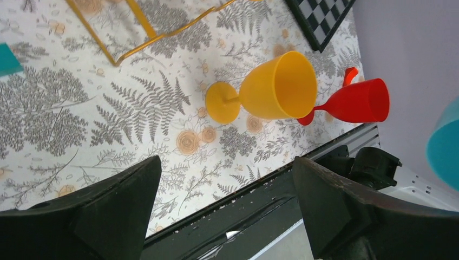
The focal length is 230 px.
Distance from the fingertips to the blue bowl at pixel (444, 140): 18.6 cm.
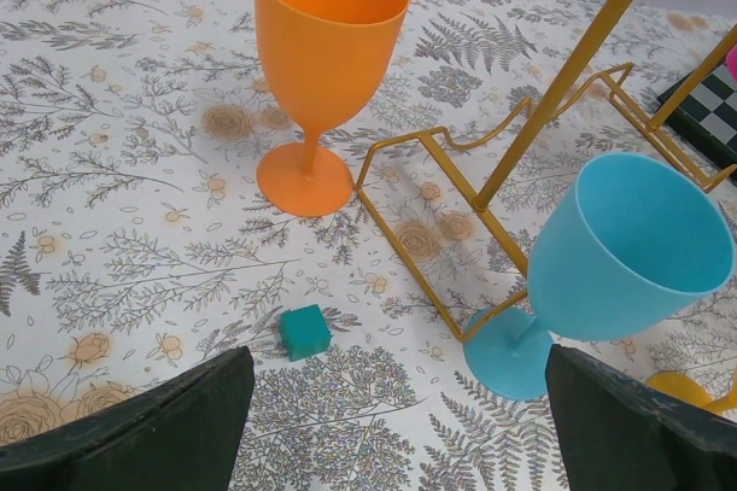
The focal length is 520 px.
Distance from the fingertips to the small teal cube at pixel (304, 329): 18.7 cm.
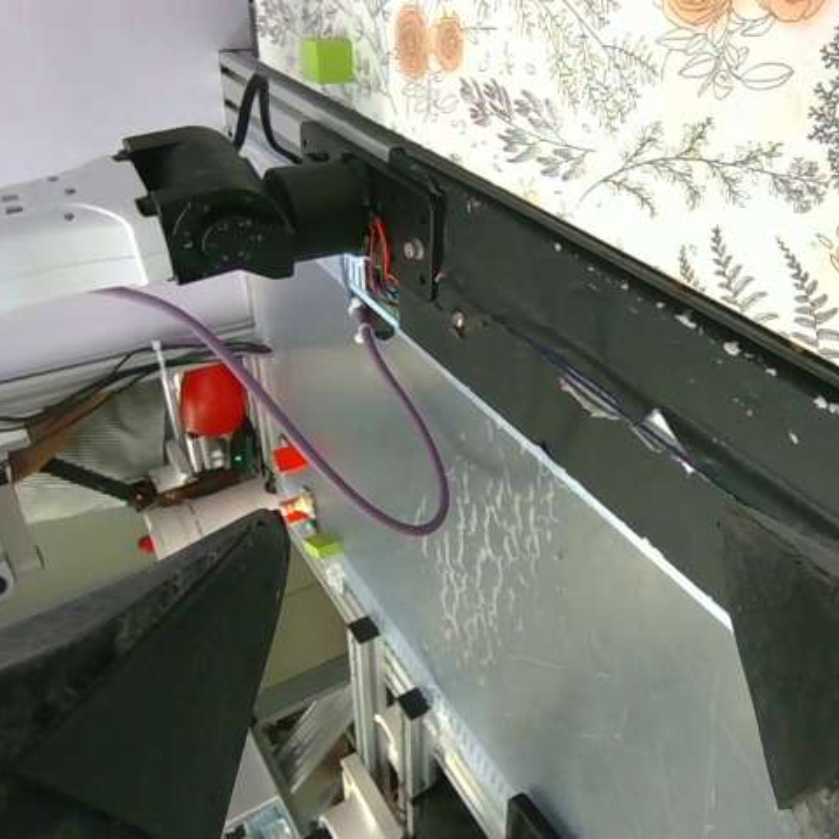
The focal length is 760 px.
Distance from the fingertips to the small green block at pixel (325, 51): 45.0 cm.
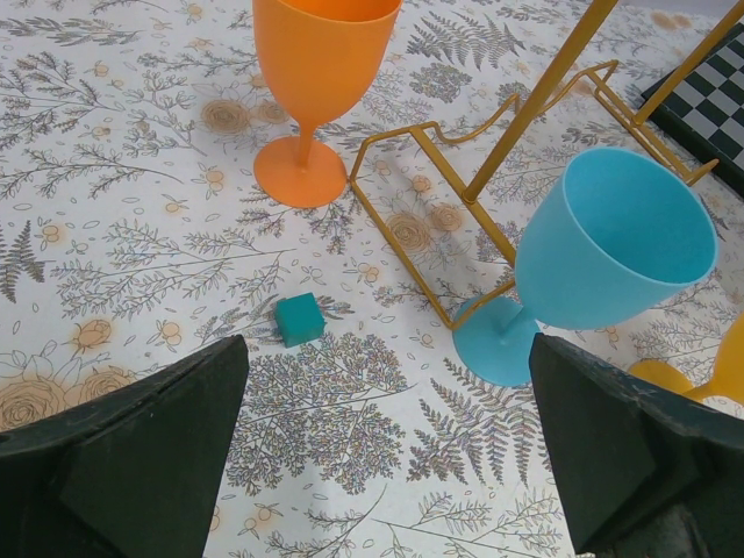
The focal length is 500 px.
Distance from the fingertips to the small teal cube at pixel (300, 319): 18.6 cm.
